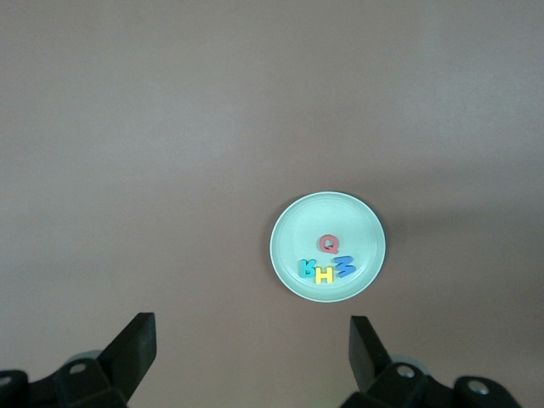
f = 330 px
Q1. Determine the distance from the mint green plate at (310, 220) to the teal letter at (308, 269).
A1. 9.0 centimeters.

Q2. Estimate how far the blue letter at (343, 268) lies from the spot at pixel (310, 43) in the physical scene.
A2. 39.0 centimeters.

Q3. Camera distance of the spot at pixel (310, 43)?
A3. 54.3 centimeters.

Q4. Depth of the blue letter at (343, 268) from the viewer?
A4. 59.4 centimeters.

Q5. does the teal letter at (308, 269) exceed 30 centimeters in distance from the camera
A5. Yes.

